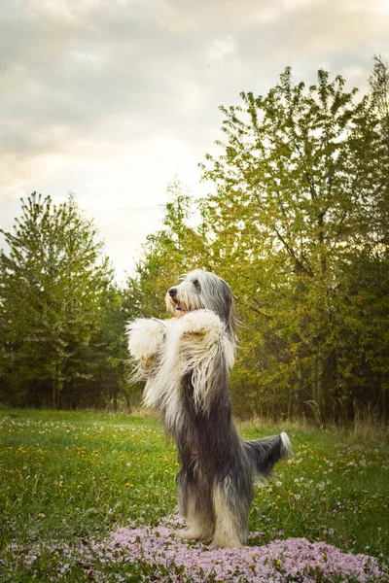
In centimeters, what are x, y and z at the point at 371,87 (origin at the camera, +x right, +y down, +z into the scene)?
(511, -590, 1606)

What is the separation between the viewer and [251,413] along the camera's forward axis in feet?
73.3

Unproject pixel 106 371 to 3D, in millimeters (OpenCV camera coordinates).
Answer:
(-4646, 4235, 29297)

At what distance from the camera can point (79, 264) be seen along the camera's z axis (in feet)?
90.9

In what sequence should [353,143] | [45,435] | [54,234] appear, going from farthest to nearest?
[54,234]
[353,143]
[45,435]

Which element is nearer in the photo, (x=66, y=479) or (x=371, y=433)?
(x=66, y=479)

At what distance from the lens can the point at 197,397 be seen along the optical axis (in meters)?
4.56

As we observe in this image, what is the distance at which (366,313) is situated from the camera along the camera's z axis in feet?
48.7

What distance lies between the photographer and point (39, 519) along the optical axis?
5.15 m

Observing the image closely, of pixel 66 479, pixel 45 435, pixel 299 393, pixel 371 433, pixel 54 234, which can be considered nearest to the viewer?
pixel 66 479

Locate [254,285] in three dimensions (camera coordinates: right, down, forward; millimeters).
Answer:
(1682, -178, 15609)

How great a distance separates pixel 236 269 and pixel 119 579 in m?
11.7

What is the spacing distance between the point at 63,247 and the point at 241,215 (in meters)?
14.0

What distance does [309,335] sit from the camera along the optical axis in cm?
1550

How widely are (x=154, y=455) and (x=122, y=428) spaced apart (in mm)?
4937

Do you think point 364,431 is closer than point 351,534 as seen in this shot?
No

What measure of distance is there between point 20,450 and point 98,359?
2001 cm

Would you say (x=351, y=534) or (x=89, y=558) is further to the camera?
(x=351, y=534)

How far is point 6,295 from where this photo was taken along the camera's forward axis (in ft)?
85.8

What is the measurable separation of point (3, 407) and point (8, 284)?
18.8 ft

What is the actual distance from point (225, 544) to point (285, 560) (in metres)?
0.60

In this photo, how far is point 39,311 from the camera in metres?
26.1

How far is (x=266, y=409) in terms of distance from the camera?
21.7 m
